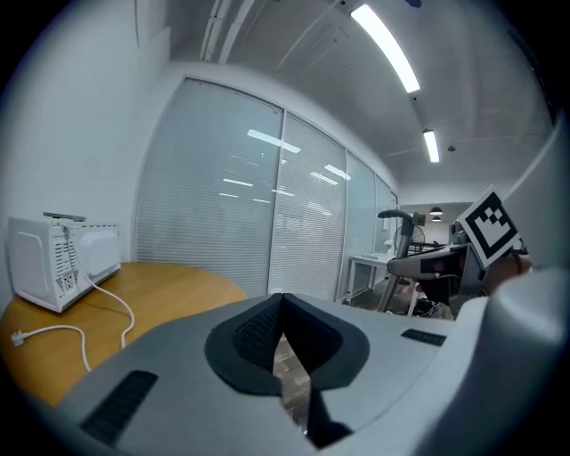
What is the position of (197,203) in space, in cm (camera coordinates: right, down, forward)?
(-60.0, -17.5, 83.2)

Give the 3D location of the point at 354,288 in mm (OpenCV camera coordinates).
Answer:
(1119, 948, 1891)

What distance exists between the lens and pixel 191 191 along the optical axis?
806mm

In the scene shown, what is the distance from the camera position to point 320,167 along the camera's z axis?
1.44m

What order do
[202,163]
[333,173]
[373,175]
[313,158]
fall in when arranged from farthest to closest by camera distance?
[373,175] > [333,173] > [313,158] > [202,163]

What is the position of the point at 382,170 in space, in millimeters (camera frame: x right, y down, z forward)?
(2213, -1304, 2469)

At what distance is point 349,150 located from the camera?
1763 mm

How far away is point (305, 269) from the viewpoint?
1.34m

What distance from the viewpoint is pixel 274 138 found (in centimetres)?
114.0

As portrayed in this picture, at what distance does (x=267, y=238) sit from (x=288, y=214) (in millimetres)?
295

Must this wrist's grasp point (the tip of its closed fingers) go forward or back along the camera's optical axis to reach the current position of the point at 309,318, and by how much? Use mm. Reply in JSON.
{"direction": "back", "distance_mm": 38}

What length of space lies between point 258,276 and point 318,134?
1735mm

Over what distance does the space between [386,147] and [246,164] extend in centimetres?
329.9

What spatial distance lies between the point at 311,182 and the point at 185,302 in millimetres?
1405

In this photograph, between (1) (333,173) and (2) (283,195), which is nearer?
(2) (283,195)

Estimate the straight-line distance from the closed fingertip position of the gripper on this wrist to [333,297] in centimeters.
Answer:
185.7

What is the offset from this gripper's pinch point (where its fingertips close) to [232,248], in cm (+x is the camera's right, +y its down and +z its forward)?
(-38.9, 10.0, 85.8)

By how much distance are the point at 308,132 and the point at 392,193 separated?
286.3 cm

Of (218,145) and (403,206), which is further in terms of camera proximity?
(403,206)

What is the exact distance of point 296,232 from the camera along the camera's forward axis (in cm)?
127.3

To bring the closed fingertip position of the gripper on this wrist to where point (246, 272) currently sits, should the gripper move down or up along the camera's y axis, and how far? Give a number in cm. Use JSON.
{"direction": "down", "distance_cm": 30.1}

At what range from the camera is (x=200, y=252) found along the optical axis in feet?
2.78

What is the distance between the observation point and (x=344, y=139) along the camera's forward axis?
1.72m

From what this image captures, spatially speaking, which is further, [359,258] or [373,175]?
[373,175]

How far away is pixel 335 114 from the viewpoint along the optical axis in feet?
5.42

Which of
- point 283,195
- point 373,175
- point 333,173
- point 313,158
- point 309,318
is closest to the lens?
point 309,318

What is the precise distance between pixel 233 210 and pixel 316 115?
1656mm
